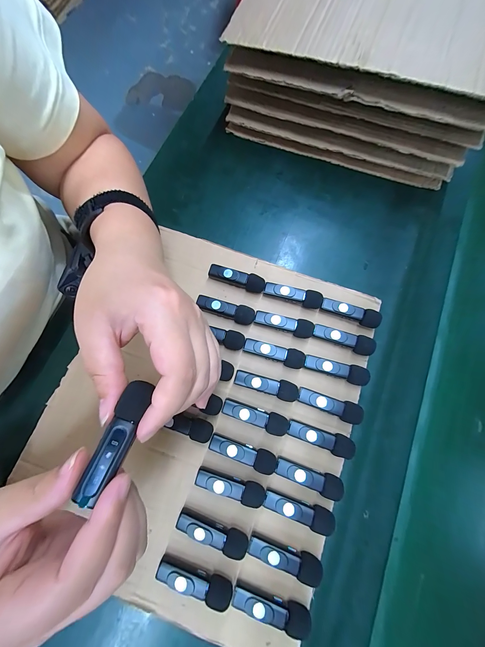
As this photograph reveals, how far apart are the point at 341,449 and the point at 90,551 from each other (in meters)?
0.202

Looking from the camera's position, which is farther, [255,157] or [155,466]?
[255,157]

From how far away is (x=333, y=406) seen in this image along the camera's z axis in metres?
0.238

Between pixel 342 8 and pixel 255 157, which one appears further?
pixel 255 157

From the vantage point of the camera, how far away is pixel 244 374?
24.9 cm

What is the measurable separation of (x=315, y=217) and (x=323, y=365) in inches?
7.53

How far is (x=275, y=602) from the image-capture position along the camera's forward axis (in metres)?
0.203

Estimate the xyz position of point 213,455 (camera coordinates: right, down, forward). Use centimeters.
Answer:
(-2.9, 13.0, 24.2)

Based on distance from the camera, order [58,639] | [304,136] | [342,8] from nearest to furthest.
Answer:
[58,639] → [342,8] → [304,136]

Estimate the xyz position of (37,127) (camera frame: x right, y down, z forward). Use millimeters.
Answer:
(-159, -152, 189)

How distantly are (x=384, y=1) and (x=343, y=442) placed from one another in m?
0.444

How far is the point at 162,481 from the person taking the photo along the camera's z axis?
0.234 meters

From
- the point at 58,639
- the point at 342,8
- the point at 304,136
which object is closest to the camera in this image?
the point at 58,639

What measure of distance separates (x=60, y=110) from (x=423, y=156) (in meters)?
0.369

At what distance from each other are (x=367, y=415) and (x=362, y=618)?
0.166m

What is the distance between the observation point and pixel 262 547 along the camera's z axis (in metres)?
0.210

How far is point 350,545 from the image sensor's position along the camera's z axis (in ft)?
0.735

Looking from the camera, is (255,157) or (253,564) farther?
(255,157)

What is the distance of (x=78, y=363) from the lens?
0.852ft

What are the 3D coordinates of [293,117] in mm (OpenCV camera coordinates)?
(63, -253, 300)

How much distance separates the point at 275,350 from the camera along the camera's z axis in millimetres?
251

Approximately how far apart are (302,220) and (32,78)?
267 mm

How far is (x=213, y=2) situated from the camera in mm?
1452
